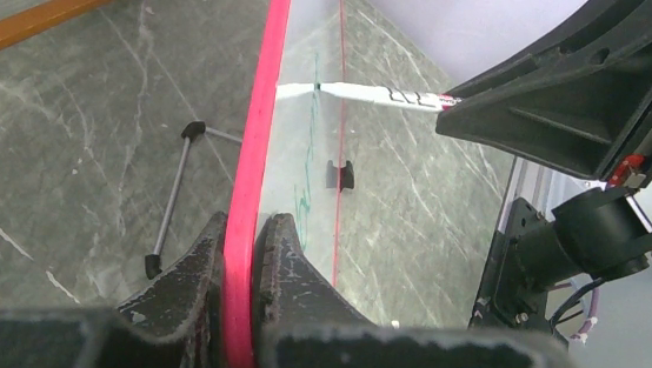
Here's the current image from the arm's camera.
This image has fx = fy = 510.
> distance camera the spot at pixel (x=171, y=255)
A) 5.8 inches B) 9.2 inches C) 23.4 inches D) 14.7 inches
D
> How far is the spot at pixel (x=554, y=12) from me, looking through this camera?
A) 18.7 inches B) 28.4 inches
B
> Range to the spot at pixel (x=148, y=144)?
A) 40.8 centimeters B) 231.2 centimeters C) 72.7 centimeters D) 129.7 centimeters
A
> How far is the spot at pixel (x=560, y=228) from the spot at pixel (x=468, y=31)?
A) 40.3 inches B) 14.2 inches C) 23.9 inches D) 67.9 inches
B
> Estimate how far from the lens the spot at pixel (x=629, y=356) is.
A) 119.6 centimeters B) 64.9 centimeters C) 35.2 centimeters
B
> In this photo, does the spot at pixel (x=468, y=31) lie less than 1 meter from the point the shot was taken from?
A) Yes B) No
A
